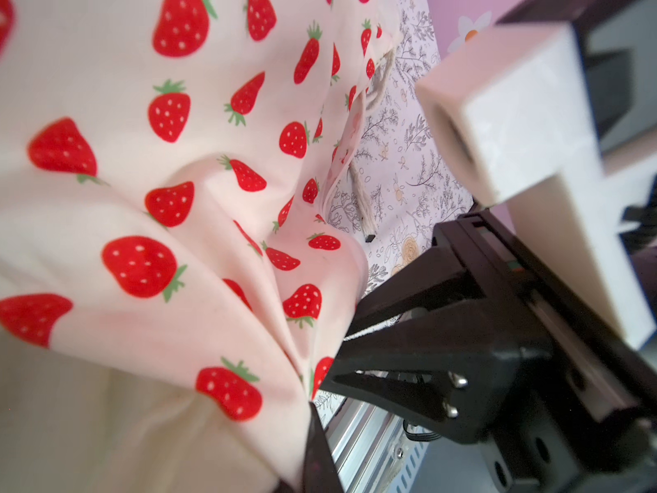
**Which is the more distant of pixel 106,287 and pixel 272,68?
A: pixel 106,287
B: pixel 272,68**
B

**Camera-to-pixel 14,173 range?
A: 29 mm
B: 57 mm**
B

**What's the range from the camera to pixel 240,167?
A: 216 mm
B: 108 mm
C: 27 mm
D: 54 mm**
B

